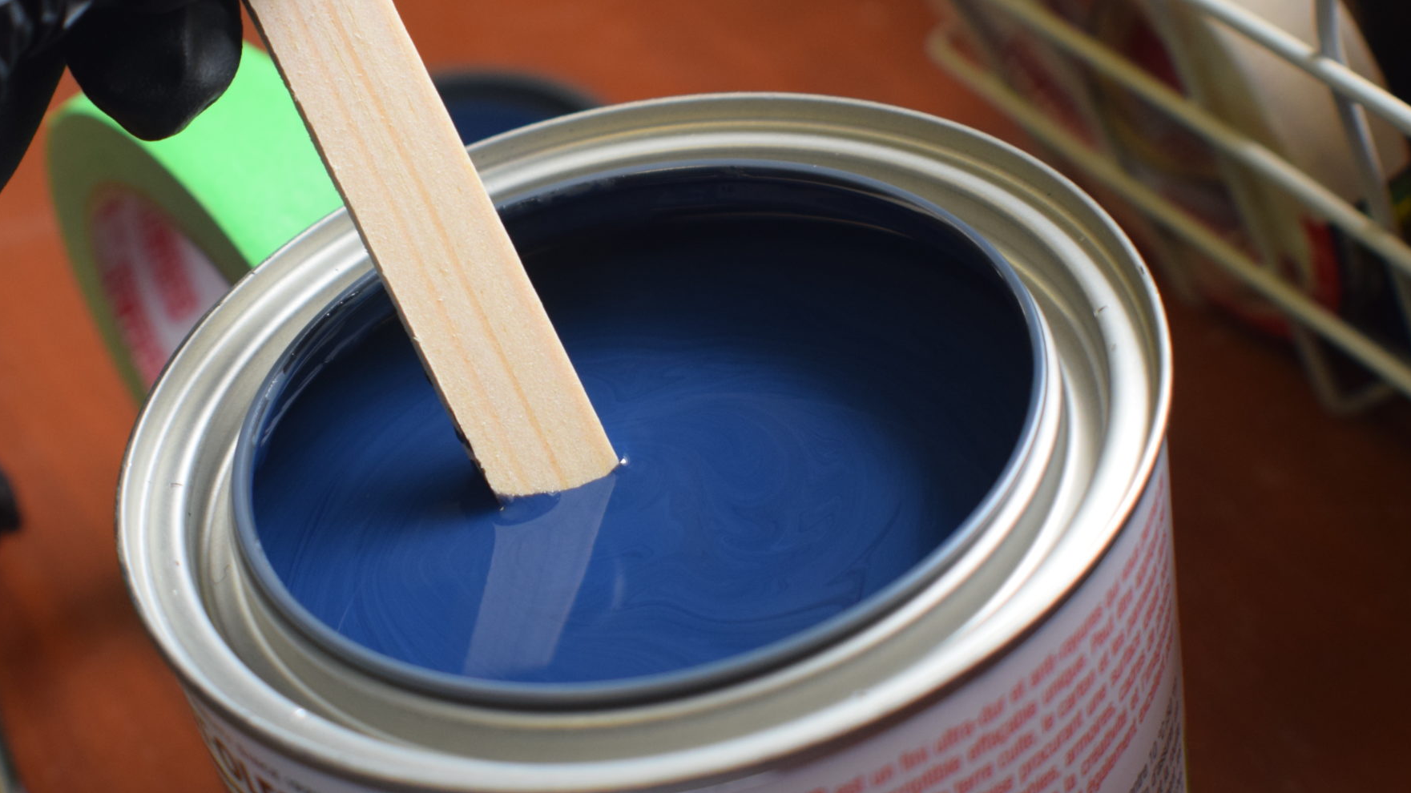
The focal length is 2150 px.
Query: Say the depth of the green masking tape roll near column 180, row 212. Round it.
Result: 12in
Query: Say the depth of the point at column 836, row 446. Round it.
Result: 9in
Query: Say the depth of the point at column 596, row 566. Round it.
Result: 8in
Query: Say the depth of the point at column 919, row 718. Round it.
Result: 7in
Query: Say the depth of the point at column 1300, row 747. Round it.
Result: 11in
